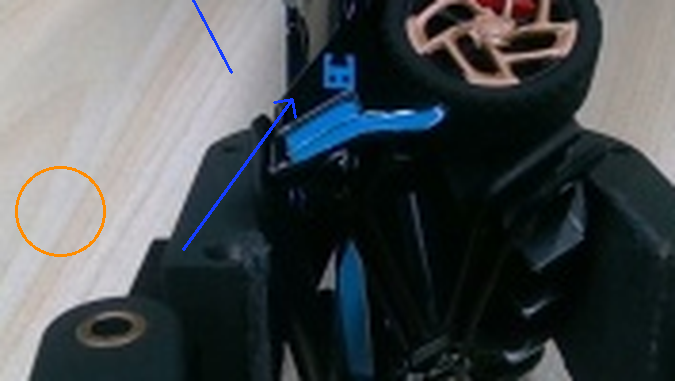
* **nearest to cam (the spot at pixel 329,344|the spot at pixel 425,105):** spot at pixel 425,105
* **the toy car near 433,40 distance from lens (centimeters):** 6.9
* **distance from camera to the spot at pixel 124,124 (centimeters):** 16.4
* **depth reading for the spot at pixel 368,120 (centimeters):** 7.1
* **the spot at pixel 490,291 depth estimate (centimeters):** 8.0
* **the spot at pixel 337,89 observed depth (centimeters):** 7.4
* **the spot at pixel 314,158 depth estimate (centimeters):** 7.5
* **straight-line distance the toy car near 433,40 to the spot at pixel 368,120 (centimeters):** 0.9
